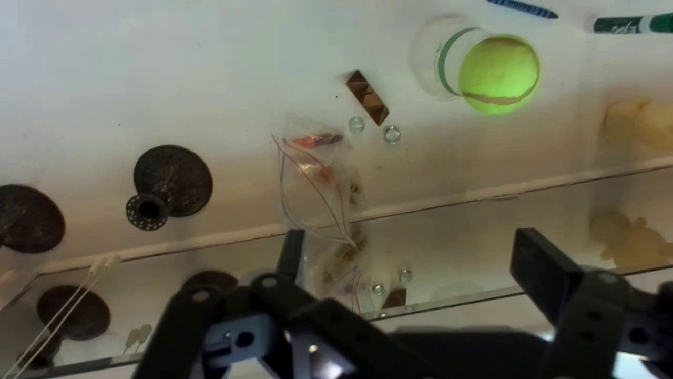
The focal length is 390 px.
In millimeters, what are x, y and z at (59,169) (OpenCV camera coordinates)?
(-335, -27, 461)

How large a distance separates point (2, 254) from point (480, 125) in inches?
24.67

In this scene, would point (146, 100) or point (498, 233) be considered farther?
point (498, 233)

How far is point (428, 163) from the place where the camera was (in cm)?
49.9

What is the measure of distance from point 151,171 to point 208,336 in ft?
1.369

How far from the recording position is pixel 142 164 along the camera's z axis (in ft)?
1.523

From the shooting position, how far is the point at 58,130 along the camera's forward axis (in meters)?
0.444

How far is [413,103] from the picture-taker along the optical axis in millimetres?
466

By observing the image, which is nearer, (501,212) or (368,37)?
(368,37)

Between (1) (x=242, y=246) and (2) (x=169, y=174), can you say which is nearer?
(2) (x=169, y=174)

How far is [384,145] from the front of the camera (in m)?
0.484

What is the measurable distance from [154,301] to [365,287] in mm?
299

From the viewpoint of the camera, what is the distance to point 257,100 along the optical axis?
44.9 cm

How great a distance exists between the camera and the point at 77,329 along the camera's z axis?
1.717 ft

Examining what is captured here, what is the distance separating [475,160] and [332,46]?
0.232 meters

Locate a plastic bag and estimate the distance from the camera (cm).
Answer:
(315, 174), 43.6 cm

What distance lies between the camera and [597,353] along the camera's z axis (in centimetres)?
7.9

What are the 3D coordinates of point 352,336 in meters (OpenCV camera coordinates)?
(0.003, 0.032, 0.086)
